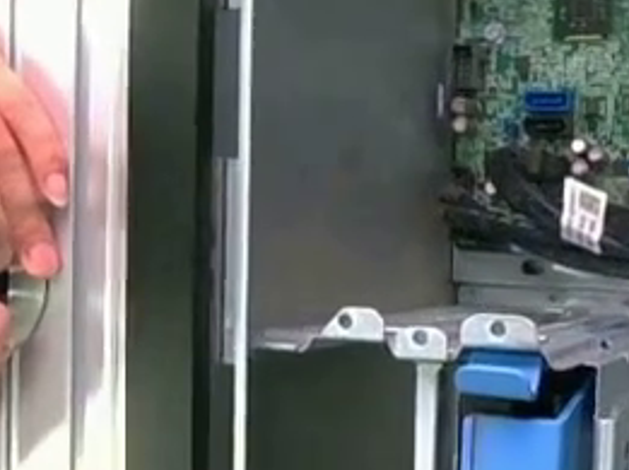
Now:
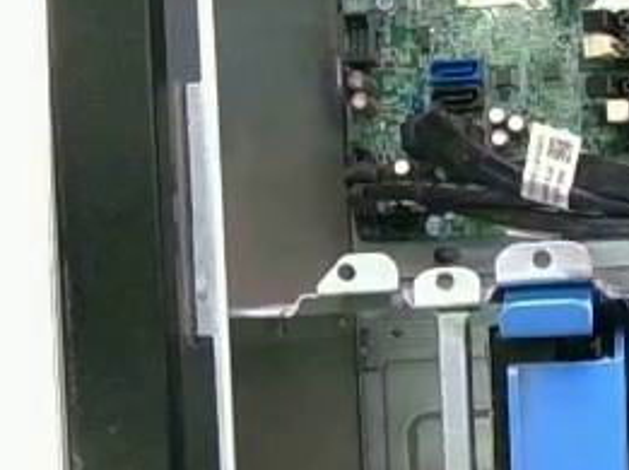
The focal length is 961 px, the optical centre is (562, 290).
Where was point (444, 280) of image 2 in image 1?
[419, 337]
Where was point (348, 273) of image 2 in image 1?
[346, 322]
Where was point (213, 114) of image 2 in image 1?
[246, 185]
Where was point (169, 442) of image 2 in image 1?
[193, 447]
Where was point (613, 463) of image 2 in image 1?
out of view
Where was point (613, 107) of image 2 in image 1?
out of view
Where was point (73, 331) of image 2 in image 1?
[131, 351]
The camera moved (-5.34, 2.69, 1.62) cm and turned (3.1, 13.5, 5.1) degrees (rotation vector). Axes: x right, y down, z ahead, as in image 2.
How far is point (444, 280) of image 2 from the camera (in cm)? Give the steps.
Match in image 1: (419, 337)
Lens distortion: small
Without the rotation = (419, 337) rotated by (-3.1, -13.5, -5.1) degrees = (181, 418)
Parallax in x = 181 - 444 = -263 px
Pixels from centre = 181 - 562 = -381 px
Depth = (focal length * move right - pixels from centre * move ahead) / parallax = (961 * (-5.34) - (-381) * 1.62) / (-263) = (-5131.74 - (-617.22)) / (-263) = -4514.52 / (-263) = 17.2 cm
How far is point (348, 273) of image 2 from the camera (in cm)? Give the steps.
Match in image 1: (346, 322)
Lens distortion: small
Without the rotation = (346, 322) rotated by (-3.1, -13.5, -5.1) degrees = (95, 411)
Parallax in x = 95 - 348 = -253 px
Pixels from centre = 95 - 562 = -467 px
Depth = (focal length * move right - pixels from centre * move ahead) / parallax = (961 * (-5.34) - (-467) * 1.62) / (-253) = (-5131.74 - (-756.54)) / (-253) = -4375.2 / (-253) = 17.3 cm
